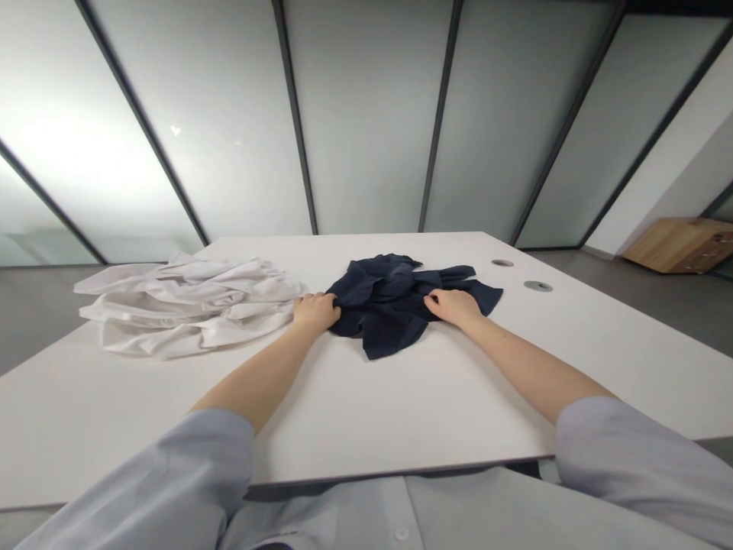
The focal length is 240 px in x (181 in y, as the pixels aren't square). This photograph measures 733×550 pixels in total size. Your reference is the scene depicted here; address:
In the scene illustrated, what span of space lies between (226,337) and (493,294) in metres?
0.606

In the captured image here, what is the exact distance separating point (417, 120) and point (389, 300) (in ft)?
6.396

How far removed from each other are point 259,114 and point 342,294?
189.5 cm

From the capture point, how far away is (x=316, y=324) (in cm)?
42.8

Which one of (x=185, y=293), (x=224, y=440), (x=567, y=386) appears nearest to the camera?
(x=224, y=440)

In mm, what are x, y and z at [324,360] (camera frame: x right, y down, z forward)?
(-71, 196, 408)

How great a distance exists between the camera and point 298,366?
0.382 meters

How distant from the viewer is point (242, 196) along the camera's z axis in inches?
79.24

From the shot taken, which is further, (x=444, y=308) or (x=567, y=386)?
(x=444, y=308)

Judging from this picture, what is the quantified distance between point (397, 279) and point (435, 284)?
0.317 feet

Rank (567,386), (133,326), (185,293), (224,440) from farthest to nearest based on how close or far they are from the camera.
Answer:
(133,326), (185,293), (567,386), (224,440)

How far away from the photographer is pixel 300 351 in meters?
0.390

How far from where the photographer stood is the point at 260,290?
508 mm

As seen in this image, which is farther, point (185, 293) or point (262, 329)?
point (262, 329)

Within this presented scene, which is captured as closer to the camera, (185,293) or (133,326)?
(185,293)

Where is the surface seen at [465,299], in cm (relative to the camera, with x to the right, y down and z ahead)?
(19.6, 6.4, 46.6)

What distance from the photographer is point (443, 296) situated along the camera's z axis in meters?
0.484

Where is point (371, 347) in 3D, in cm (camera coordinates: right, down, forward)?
(1.0, 16.9, 41.7)

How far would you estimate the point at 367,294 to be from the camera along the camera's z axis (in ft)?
1.811

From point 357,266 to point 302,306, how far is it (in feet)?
0.895

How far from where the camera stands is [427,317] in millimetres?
496

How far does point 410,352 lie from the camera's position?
42.1cm

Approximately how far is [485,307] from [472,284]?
110 mm
